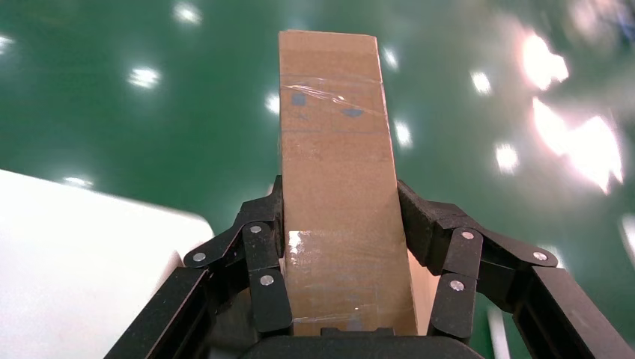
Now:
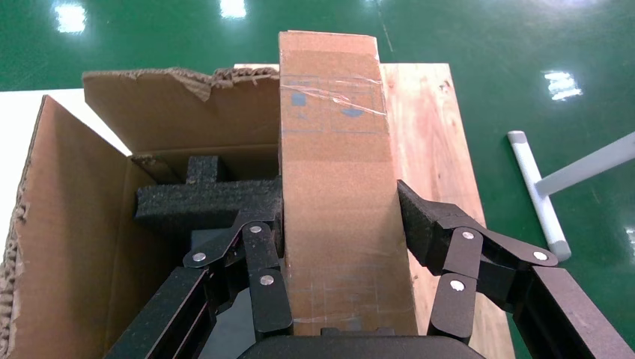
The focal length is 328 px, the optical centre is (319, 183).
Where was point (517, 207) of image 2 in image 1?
out of view
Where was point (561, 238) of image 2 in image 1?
out of view
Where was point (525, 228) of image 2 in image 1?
out of view
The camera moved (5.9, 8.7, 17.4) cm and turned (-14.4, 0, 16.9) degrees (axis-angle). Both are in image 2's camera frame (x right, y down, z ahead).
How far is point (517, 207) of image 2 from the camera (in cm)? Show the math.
Same point in image 1: out of view, so can't triangulate
Depth by eye ≈ 129.8 cm
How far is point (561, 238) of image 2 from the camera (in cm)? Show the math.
Same point in image 1: out of view, so can't triangulate
Depth by eye ≈ 121.4 cm
